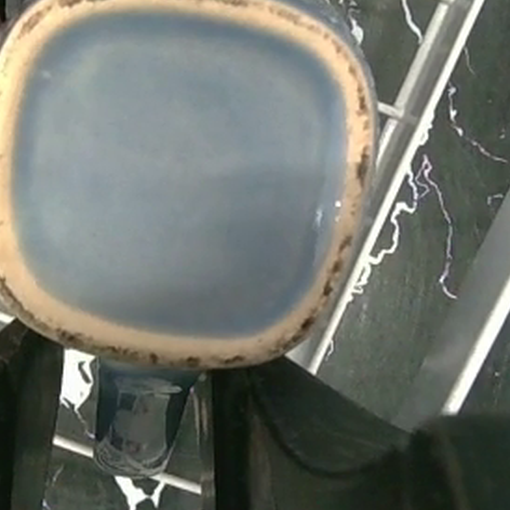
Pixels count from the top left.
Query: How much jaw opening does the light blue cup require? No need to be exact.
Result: 0.05 m
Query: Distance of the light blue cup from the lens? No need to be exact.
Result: 0.08 m
